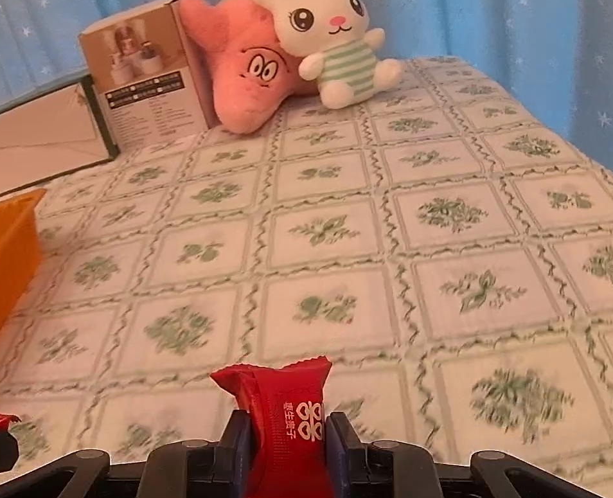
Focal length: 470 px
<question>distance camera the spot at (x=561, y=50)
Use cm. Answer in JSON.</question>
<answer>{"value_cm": 70.2}</answer>
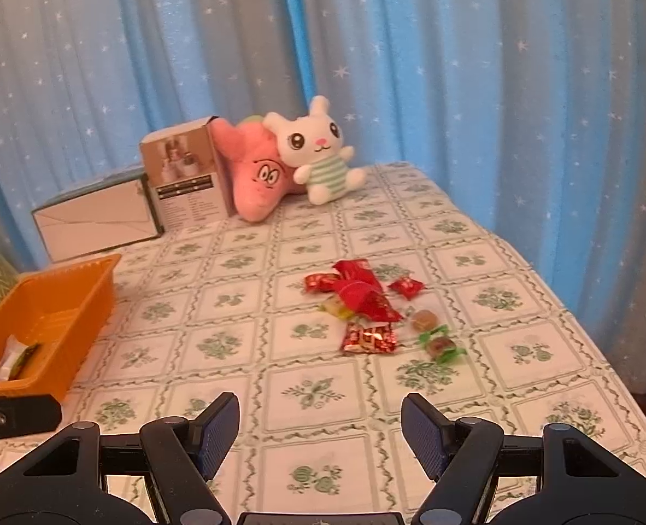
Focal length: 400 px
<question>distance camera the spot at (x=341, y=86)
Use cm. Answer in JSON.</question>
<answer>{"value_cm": 82.1}</answer>
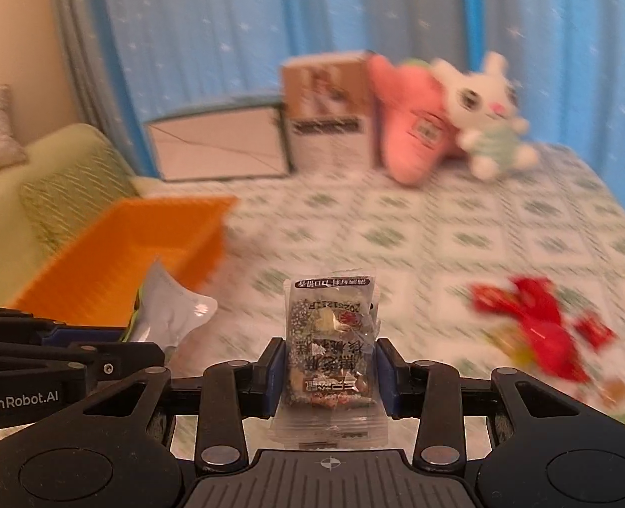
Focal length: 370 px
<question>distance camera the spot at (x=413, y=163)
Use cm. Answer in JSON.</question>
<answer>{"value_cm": 49.7}</answer>
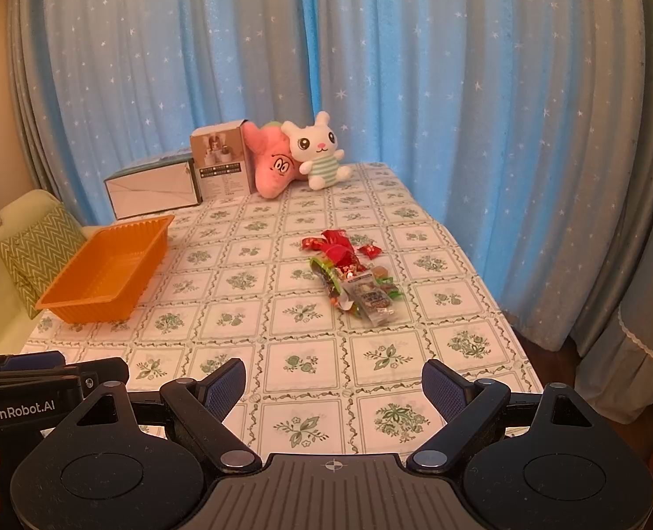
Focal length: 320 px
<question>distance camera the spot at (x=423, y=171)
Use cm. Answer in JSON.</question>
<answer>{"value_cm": 100.7}</answer>
